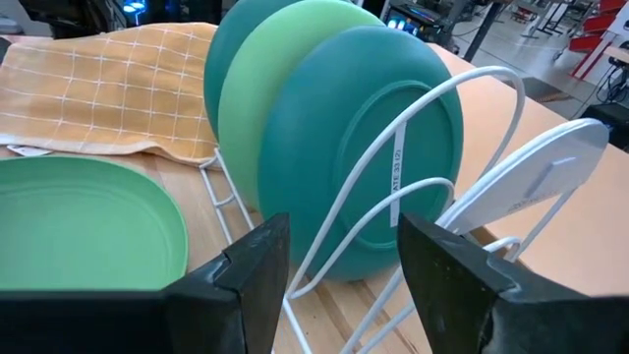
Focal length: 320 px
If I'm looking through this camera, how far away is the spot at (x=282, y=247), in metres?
0.090 m.
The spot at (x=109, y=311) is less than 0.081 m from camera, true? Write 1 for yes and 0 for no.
1
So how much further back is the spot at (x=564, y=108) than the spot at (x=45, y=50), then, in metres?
It's 2.682 m deeper.
